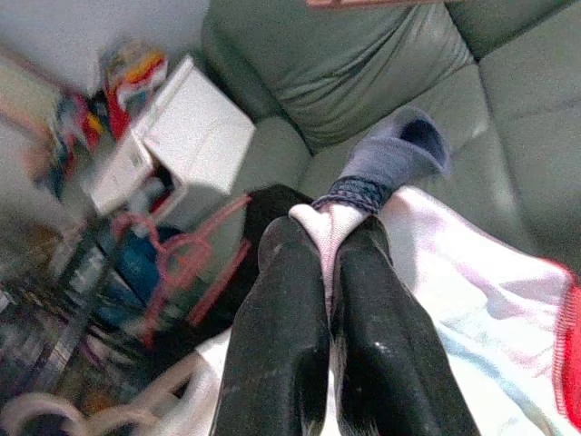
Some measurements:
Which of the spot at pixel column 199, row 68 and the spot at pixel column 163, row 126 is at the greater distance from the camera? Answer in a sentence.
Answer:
The spot at pixel column 199, row 68 is deeper.
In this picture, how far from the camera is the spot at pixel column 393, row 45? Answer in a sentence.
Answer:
Its depth is about 903 mm.
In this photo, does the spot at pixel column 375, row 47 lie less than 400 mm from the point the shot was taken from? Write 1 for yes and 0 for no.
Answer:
0
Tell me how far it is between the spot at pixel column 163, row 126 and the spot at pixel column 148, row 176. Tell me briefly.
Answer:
roughly 127 mm
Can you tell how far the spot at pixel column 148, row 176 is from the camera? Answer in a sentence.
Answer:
It's roughly 901 mm from the lens.
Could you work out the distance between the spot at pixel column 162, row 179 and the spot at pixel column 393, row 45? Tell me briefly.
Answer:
Roughly 674 mm.
